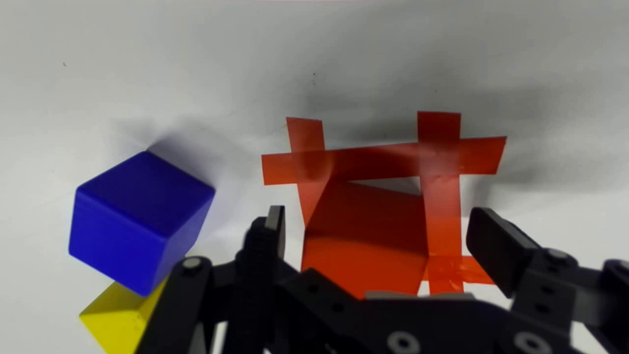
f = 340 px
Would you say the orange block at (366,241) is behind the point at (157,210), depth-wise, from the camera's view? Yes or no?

no

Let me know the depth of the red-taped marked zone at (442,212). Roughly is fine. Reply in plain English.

17 cm from the camera.

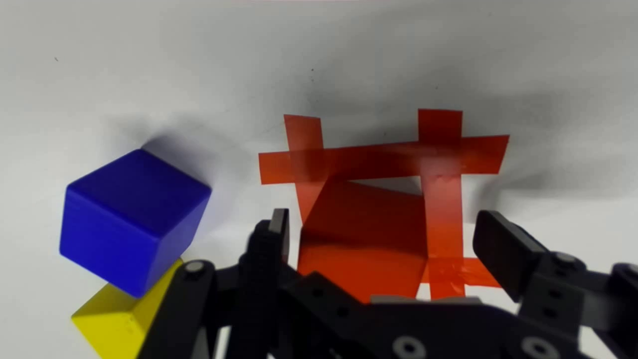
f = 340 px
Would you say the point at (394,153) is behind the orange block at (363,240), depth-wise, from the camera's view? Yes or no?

yes

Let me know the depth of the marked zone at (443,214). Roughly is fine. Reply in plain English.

17 cm from the camera.

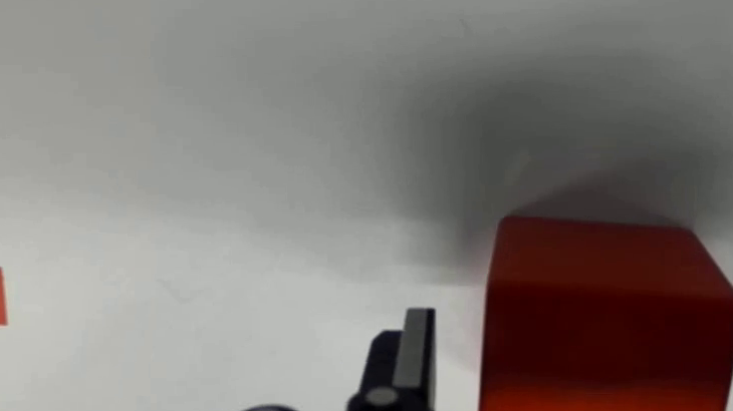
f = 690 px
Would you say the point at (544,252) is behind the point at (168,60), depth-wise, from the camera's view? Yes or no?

no

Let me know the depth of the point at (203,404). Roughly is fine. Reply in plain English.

21 cm from the camera.

